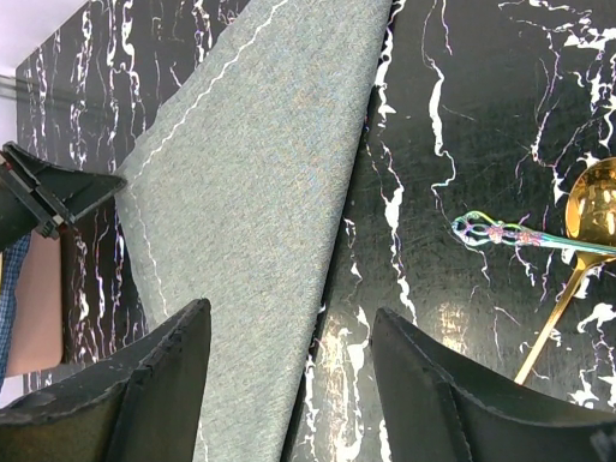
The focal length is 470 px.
(1) Which is the far one, the slim dark utensil at (527, 239) or the napkin at (251, 162)?
A: the slim dark utensil B: the napkin
Solution: B: the napkin
(2) how far away is pixel (467, 33) from the camera in this shot
A: 18 centimeters B: 49 centimeters C: 11 centimeters D: 30 centimeters
Solution: D: 30 centimeters
(3) If you measured from the camera, how much farther would pixel (127, 77) be than pixel (316, 399)?
A: 20 centimeters B: 10 centimeters
Solution: A: 20 centimeters
(4) Say the depth of pixel (178, 414).
A: 6 centimeters B: 11 centimeters
Solution: B: 11 centimeters
(5) From this vantage point, how far off is pixel (197, 17)?
A: 48 centimeters B: 68 centimeters C: 98 centimeters D: 140 centimeters
Solution: A: 48 centimeters
